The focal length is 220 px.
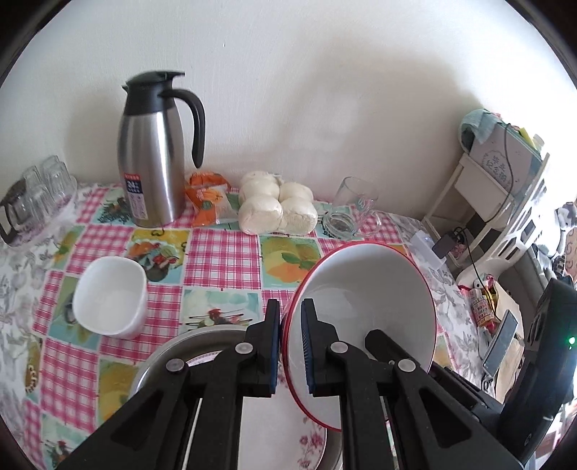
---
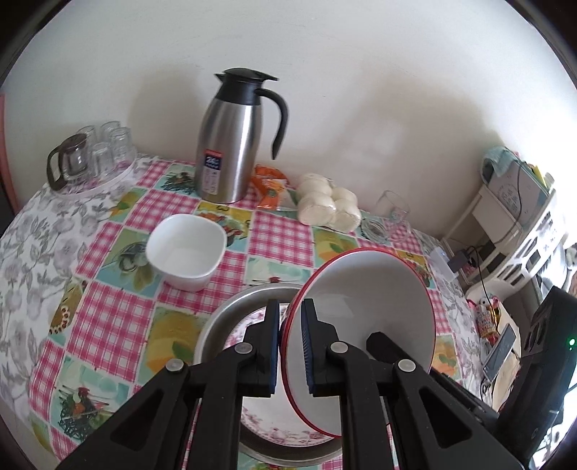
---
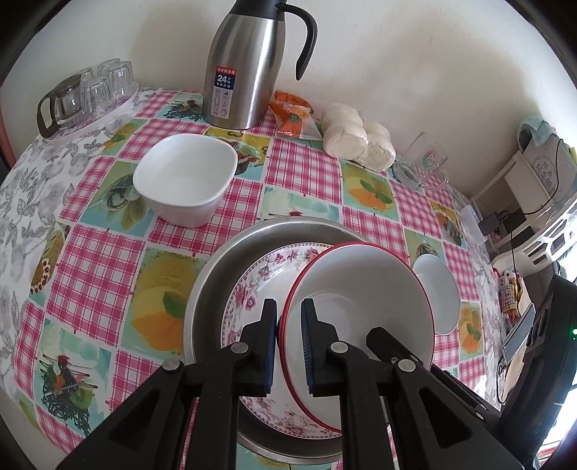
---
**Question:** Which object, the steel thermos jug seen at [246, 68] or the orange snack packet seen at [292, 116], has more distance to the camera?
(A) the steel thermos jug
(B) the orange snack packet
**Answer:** (B) the orange snack packet

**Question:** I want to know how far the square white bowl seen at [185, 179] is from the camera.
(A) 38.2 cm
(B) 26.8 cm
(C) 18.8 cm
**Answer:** (B) 26.8 cm

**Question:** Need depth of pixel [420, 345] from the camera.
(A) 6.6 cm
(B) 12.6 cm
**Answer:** (B) 12.6 cm

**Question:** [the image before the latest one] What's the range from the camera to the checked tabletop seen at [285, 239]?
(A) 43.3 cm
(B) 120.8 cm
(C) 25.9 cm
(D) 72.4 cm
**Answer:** (A) 43.3 cm

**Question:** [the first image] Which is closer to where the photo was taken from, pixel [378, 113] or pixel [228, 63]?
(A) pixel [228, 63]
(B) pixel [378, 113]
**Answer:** (A) pixel [228, 63]

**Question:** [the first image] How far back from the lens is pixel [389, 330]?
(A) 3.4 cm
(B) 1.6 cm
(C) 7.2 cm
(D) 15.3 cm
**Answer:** (D) 15.3 cm

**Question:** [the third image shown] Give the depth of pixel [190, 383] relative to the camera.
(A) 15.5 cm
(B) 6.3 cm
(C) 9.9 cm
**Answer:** (B) 6.3 cm

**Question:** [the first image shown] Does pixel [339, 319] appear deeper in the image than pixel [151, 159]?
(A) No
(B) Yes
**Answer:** (A) No

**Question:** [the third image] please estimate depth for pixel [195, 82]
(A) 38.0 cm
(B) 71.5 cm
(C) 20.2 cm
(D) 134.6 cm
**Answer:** (A) 38.0 cm

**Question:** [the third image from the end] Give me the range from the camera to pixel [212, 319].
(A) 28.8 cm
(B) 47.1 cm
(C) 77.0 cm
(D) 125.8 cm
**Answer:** (A) 28.8 cm

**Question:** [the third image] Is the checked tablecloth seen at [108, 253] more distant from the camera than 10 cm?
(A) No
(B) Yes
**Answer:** (B) Yes

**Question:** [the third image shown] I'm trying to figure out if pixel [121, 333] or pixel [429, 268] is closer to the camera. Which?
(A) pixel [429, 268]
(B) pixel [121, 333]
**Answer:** (B) pixel [121, 333]

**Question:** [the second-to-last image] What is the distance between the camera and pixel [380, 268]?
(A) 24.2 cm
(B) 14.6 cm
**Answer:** (B) 14.6 cm

